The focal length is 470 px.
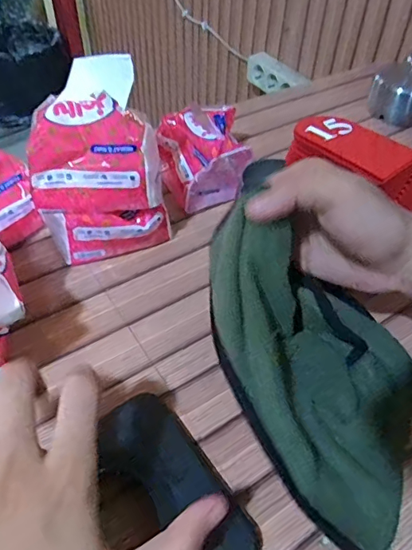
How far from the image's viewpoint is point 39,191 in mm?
376

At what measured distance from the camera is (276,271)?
30.3 cm

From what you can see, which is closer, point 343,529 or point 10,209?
point 343,529

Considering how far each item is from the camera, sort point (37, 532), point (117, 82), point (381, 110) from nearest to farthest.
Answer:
point (37, 532)
point (117, 82)
point (381, 110)

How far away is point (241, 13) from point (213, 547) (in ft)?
3.353

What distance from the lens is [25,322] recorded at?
380mm

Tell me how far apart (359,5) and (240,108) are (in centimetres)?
35.1

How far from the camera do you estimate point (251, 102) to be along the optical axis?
102.9cm

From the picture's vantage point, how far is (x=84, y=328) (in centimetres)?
38.4

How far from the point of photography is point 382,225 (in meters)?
0.283

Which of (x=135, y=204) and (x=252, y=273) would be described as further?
(x=135, y=204)

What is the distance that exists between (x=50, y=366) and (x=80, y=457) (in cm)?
13.7

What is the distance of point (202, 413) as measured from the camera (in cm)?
33.9

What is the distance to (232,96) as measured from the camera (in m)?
1.134

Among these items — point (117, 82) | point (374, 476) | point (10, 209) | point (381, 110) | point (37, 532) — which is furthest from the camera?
point (381, 110)

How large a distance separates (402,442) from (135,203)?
269mm

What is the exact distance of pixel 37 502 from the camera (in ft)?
0.702

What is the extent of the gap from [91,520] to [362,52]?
81.1 centimetres

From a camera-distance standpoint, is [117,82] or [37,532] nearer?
[37,532]

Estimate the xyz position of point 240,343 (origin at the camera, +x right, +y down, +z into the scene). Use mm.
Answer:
(22, 43, 296)

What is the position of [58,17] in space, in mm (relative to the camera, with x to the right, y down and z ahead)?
(-550, -960, 1759)

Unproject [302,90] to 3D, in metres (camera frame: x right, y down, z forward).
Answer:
(0.191, -0.365, 0.913)

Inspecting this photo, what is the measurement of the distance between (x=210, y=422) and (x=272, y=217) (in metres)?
0.151
